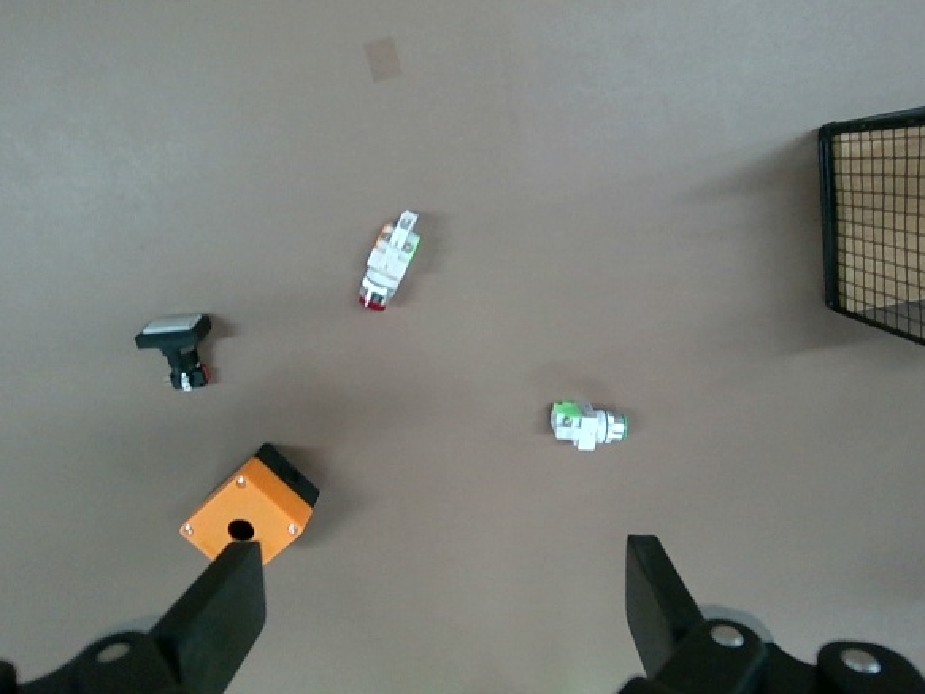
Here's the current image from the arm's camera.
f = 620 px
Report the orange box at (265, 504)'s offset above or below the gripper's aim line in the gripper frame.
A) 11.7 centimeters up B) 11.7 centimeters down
B)
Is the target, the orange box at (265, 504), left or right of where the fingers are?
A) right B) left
B)
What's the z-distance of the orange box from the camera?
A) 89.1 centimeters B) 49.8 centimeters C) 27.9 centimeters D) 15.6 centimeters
B)
